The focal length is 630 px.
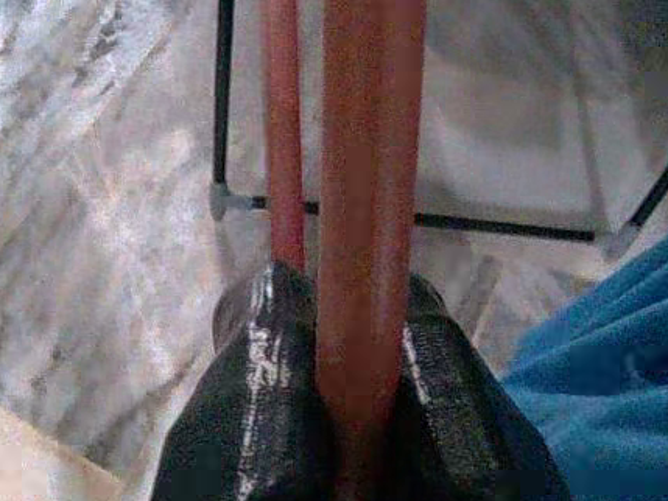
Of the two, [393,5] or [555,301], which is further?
[555,301]

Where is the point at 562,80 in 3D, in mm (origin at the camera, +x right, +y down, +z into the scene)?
(340, -254, 979)

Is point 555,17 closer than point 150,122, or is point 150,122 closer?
point 150,122

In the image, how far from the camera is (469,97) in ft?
3.10

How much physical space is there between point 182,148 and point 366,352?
834 millimetres

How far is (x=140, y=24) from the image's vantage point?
35.93 inches

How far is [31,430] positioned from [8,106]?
444 millimetres

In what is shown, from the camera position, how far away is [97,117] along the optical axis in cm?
85.3

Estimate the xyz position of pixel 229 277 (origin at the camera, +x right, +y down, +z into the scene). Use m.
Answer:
(-0.134, 0.035, 0.802)

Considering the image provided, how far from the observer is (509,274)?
861mm

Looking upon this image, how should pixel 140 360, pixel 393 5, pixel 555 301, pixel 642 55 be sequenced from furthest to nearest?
pixel 642 55 > pixel 555 301 > pixel 140 360 > pixel 393 5

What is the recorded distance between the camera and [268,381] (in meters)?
0.06

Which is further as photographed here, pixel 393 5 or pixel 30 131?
pixel 30 131

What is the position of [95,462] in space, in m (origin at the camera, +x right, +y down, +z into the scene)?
(-0.275, 0.247, 0.702)

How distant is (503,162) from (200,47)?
0.47 metres

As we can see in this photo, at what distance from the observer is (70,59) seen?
87.6cm

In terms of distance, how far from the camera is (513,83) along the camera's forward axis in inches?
37.97

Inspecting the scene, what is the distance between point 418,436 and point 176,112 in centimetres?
86.8

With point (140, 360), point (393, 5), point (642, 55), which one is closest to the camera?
point (393, 5)

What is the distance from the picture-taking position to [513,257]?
2.854 ft

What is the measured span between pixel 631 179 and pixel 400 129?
0.98 meters

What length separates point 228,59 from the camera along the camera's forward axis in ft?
2.21

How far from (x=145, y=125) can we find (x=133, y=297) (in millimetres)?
249
